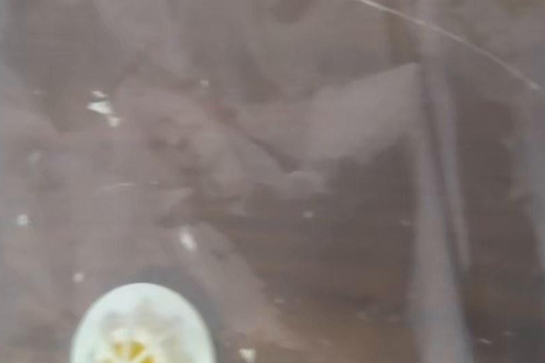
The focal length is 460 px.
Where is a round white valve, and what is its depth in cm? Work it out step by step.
Location: (142, 342)
Opposite edges: (71, 356), (214, 358)
Size in pixels = sqrt((214 - 71)**2 + (358 - 356)**2) = 143 px
Actual size ~ 5.9 cm
Depth = focal length * actual size / size in pixels = 460 * 5.9 / 143 = 19.0 cm
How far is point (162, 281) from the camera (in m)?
0.181
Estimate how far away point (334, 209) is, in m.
0.171
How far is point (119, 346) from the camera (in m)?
0.181
